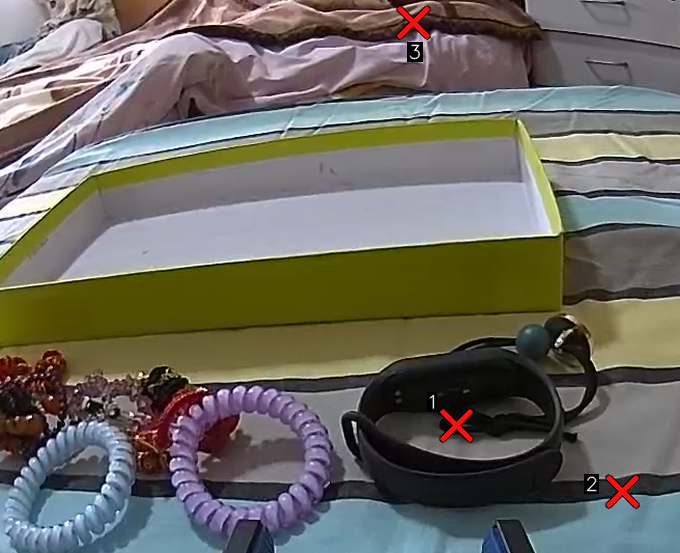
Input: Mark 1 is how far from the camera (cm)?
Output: 19.8
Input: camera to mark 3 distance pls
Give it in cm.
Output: 124.9
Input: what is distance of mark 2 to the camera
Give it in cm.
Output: 16.5
